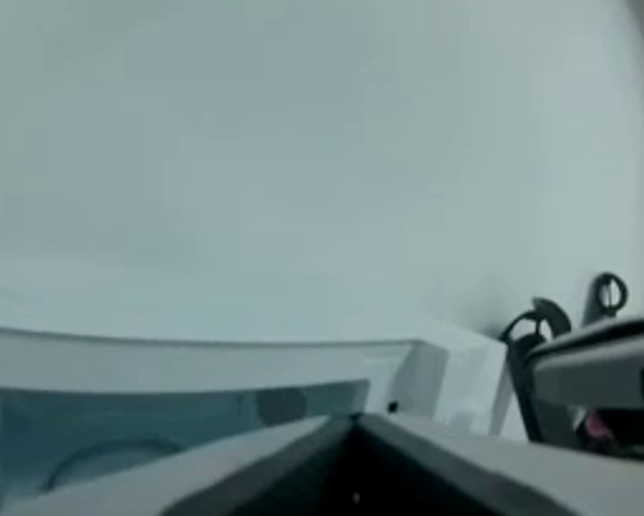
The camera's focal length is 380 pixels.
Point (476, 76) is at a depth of 84.6 cm.
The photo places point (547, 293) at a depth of 122.6 cm.
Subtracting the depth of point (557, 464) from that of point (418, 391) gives 25.9 cm.
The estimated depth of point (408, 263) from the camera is 80.1 cm.
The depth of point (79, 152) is 43.6 cm.
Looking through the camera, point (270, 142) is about 58.4 cm away.
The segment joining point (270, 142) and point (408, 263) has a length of 39.7 cm.
